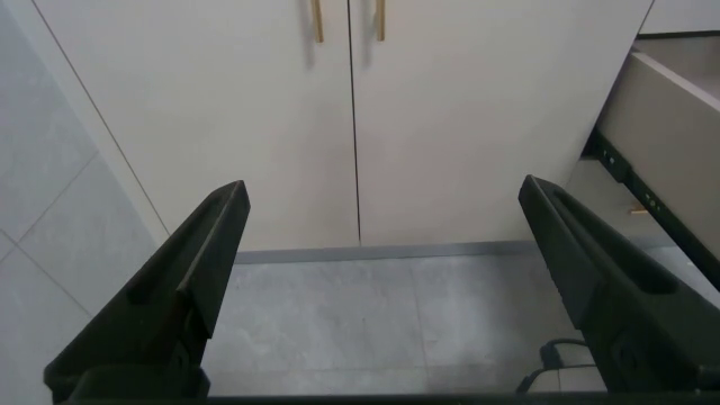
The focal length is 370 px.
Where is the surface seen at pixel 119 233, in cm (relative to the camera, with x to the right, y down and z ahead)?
(-44.4, 5.1, 67.4)

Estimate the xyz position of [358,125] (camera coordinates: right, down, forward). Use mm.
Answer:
(0, -138, 623)

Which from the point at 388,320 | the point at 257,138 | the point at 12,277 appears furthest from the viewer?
the point at 388,320

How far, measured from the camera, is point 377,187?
0.725 meters

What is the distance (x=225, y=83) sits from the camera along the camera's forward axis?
55.9 cm

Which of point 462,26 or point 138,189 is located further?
point 138,189

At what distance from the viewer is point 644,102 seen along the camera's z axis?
537mm

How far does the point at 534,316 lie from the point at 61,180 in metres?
0.945

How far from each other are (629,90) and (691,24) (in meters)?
0.112

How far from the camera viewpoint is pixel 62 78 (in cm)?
53.8

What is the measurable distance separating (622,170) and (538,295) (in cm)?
39.2

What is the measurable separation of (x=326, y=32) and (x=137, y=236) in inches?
21.69

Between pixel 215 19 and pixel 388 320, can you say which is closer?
pixel 215 19

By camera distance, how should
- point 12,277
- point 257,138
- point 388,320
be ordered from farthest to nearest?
point 388,320, point 257,138, point 12,277

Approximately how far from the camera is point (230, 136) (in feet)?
2.050

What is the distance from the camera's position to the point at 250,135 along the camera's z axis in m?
0.627

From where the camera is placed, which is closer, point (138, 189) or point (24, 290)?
point (24, 290)

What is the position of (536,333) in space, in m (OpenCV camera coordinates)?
(0.393, 0.282, 0.800)

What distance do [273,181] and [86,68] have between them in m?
0.332

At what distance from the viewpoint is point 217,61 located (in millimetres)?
535

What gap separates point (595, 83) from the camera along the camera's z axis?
58.1 centimetres

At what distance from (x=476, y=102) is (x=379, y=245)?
1.287 feet

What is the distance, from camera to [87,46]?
51.0 centimetres
